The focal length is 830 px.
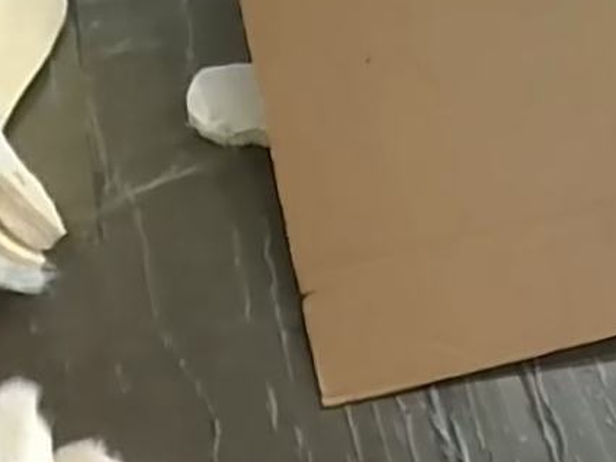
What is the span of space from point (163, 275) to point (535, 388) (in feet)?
0.909

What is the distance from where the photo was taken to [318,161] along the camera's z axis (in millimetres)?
611

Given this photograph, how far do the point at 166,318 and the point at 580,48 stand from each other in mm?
351

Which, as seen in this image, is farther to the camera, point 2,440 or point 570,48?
point 570,48

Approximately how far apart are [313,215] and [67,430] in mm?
215

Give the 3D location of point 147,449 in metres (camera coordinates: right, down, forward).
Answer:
(-0.102, 0.141, 0.559)

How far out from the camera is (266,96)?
627 mm

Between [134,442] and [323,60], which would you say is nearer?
[134,442]

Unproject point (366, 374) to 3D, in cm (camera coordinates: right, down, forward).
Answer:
(4.1, 9.8, 56.9)

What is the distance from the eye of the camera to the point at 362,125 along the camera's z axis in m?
0.611

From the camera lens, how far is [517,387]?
0.549 meters

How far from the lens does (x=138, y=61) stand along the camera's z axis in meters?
0.721

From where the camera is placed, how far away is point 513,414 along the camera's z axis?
54.2cm

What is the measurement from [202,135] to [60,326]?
17.8 cm

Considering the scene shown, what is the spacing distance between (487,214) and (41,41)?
39.2 centimetres

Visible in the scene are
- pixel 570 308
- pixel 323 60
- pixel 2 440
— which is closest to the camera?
pixel 2 440

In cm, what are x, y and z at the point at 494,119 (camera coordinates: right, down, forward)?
(13.5, -8.1, 58.7)

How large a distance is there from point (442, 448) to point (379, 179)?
19.6 cm

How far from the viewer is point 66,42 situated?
2.410ft

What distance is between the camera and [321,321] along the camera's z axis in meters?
0.585

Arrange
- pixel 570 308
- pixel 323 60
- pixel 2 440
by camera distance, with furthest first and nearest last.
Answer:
1. pixel 323 60
2. pixel 570 308
3. pixel 2 440

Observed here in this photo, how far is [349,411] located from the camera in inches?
22.05

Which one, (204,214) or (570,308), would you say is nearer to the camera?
(570,308)
